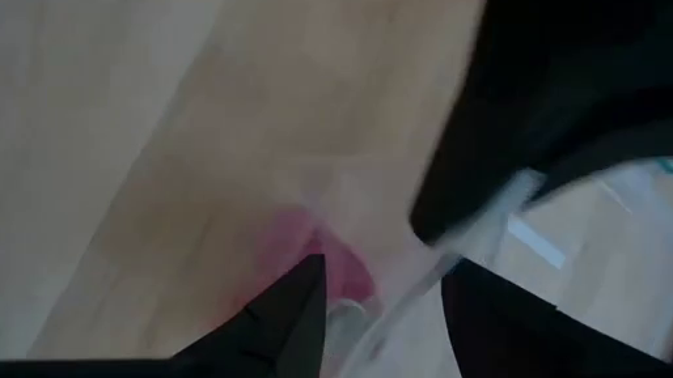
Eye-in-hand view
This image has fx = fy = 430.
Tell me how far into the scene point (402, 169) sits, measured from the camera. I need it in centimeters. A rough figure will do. The distance between the lens and point (402, 169) is 27 centimetres.
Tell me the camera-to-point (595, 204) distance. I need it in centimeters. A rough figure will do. In camera coordinates, point (595, 204) has a depth of 33 centimetres.
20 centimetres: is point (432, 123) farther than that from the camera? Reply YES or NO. YES
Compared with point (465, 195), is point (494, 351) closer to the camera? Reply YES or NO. YES
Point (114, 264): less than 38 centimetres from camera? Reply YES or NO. YES
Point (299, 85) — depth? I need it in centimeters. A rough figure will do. In camera coordinates, point (299, 85) has a depth of 24 centimetres.
